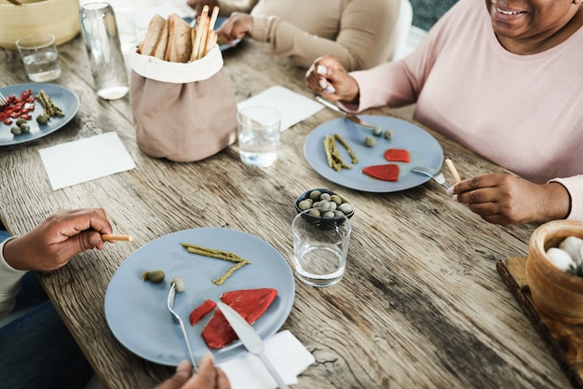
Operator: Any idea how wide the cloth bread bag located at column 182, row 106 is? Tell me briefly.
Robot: Looks like 0.206 m.
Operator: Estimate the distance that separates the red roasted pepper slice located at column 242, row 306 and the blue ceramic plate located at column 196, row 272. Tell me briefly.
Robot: Somewhere around 0.097 m.
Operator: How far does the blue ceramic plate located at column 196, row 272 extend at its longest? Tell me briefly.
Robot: Roughly 0.258 m at its longest.
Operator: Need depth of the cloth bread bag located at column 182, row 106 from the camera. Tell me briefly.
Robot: Estimated at 1.222 m.
